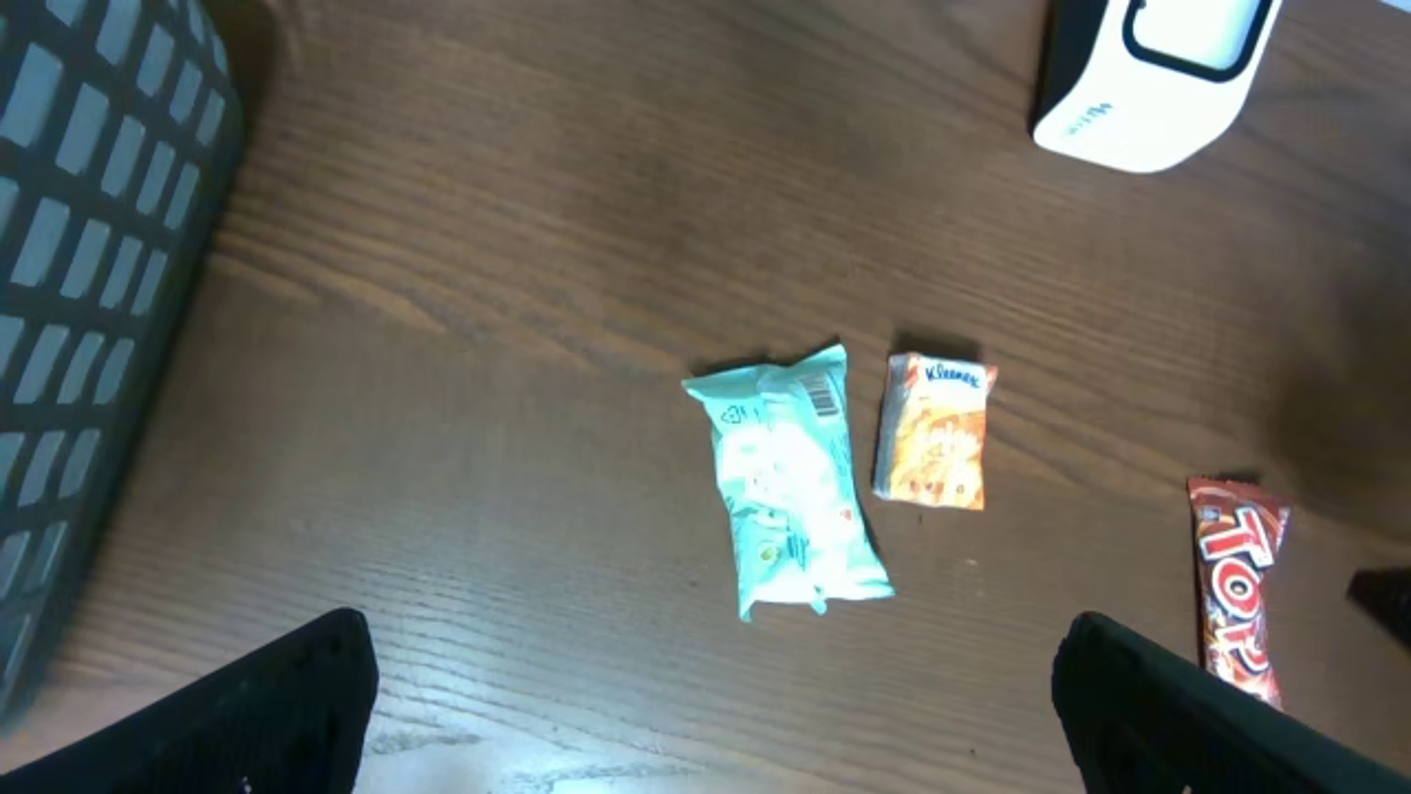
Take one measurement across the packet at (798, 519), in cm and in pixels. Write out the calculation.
Actual size ≈ 12.0 cm
Edges: (764, 367), (820, 611)
Size in the image = √((820 - 764)² + (611 - 367)²) = 250 px
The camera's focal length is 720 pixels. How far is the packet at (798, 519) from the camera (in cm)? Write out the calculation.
Distance from the camera = focal length × actual size / size in the image = 720 × 12.0 / 250 = 34.6 cm
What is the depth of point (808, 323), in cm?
37.5
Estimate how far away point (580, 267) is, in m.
0.356
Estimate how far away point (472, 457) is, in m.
0.342
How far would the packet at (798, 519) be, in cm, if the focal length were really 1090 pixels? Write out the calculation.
Distance from the camera = focal length × actual size / size in the image = 1090 × 12.0 / 250 = 52.3 cm
